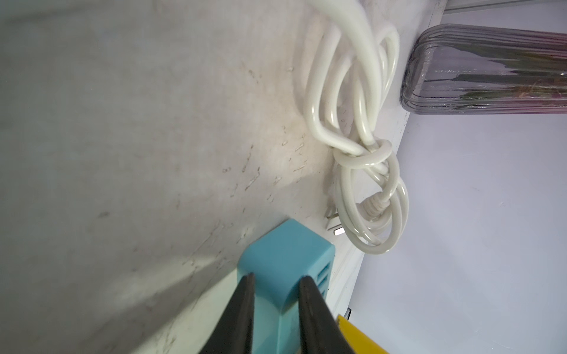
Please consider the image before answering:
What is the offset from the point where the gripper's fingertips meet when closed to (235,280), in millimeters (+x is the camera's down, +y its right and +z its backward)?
(3, -24, -11)

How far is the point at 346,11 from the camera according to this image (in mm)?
67

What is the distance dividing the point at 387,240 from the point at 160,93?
0.20m

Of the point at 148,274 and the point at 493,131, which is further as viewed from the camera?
the point at 493,131

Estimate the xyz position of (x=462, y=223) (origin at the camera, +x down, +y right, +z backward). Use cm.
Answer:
(9.4, 37.3, -40.4)

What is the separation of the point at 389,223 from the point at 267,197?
140 mm

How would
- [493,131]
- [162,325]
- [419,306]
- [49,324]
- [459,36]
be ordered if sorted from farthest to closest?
1. [419,306]
2. [493,131]
3. [459,36]
4. [162,325]
5. [49,324]

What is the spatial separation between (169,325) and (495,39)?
0.38 metres

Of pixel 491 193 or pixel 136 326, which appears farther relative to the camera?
pixel 491 193

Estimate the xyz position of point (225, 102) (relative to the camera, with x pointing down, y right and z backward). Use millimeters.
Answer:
(-23, -18, -68)

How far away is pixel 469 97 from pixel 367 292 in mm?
481

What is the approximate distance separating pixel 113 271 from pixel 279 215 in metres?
0.08

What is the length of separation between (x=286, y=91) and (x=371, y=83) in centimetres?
4.2

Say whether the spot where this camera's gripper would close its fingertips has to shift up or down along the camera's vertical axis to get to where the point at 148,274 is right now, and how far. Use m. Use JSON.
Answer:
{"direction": "up", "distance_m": 0.019}

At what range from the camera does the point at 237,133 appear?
77mm

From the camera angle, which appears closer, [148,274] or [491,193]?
[148,274]

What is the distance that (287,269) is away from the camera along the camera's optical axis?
9.0 cm

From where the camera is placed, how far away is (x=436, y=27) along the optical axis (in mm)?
248

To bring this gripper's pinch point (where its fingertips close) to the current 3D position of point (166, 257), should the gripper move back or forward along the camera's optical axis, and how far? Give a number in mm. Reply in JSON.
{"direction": "back", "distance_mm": 25}

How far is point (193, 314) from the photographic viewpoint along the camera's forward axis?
0.09m

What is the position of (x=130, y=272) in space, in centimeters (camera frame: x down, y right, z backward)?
(2.9, -4.6, -6.2)

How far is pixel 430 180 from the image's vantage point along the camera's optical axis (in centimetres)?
42.7

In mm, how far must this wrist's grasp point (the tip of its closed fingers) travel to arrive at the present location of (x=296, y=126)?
75

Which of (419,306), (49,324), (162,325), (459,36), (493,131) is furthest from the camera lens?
(419,306)

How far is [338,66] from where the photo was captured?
3.82 inches

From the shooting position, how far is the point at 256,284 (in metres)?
0.09

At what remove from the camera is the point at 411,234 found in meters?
0.46
